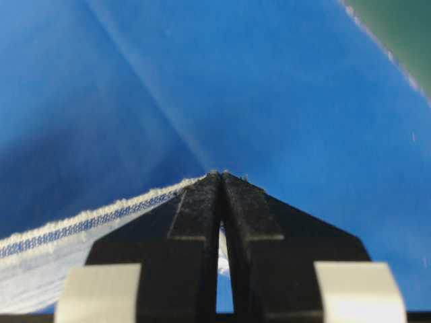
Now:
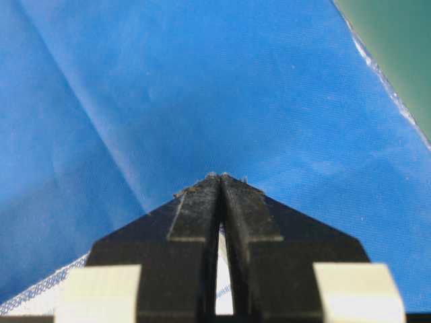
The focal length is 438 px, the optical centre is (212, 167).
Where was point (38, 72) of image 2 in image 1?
[90, 24]
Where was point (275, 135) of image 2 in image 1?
[271, 55]
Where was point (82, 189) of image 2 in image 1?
[126, 102]
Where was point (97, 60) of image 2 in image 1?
[133, 12]
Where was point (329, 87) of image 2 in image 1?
[313, 18]
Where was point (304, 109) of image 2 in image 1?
[293, 35]
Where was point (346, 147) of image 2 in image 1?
[329, 61]
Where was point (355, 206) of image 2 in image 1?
[339, 103]
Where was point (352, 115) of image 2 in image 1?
[332, 37]
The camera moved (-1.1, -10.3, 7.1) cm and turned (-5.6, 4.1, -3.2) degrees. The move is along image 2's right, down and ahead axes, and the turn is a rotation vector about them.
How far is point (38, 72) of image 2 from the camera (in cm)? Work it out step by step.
Match in image 1: (90, 24)
Lens distortion: small
With the camera's turn undone = (90, 24) rotated by (5.6, -4.1, 3.2) degrees = (60, -37)
Shift in y = -37 - 72 = -109 px
Pixels from centre = -37 - 167 = -204 px
Depth = (focal length * move down - pixels from centre * move ahead) / shift = (438 * (-10.3) - (-204) * 7.1) / (-109) = (-4511.4 - (-1448.4)) / (-109) = -3063 / (-109) = 28.1 cm
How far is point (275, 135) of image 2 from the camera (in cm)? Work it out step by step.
Match in image 1: (271, 55)
Lens distortion: small
With the camera's turn undone = (271, 55) rotated by (5.6, -4.1, 3.2) degrees = (248, 12)
Shift in y = 12 - 135 = -123 px
Pixels from centre = 12 - 167 = -155 px
Depth = (focal length * move down - pixels from centre * move ahead) / shift = (438 * (-10.3) - (-155) * 7.1) / (-123) = (-4511.4 - (-1100.5)) / (-123) = -3410.9 / (-123) = 27.7 cm
